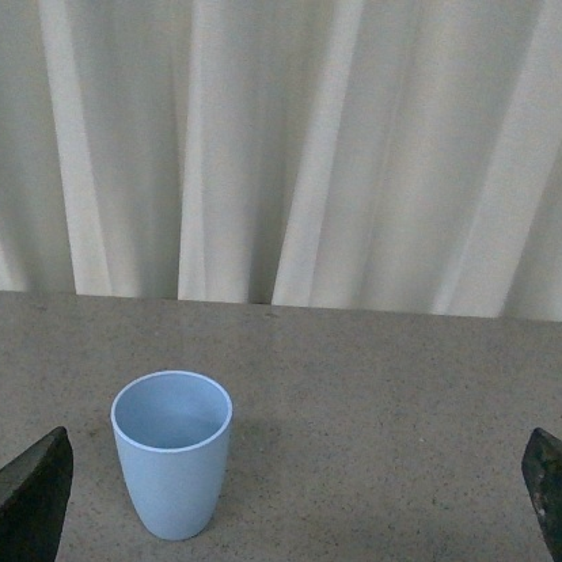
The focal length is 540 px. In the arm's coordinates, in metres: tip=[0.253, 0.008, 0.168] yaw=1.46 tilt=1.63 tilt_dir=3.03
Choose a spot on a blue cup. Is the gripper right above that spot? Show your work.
Blue cup: at (169, 414)
Spot straight below the gripper: below the image
Gap right in the image ≈ -0.058 m
Gap up in the image ≈ 0.250 m
Image right, in the arm's axes = (cos(yaw), sin(yaw)) = (cos(1.46), sin(1.46)) = (0.111, 0.994)
Image up, in the arm's axes = (-sin(yaw), cos(yaw)) = (-0.994, 0.111)
Move = gap right · image right + gap up · image up = -0.058 · (0.111, 0.994) + 0.250 · (-0.994, 0.111) = (-0.255, -0.030) m
New position = tip + move = (0.253, 0.008) + (-0.255, -0.030) = (-0.002, -0.022) m
Length of the move = √((-0.255)² + (-0.030)²) = 0.257 m
Lined up (within 0.02 m)? 0.257 ≥ 0.02, so no
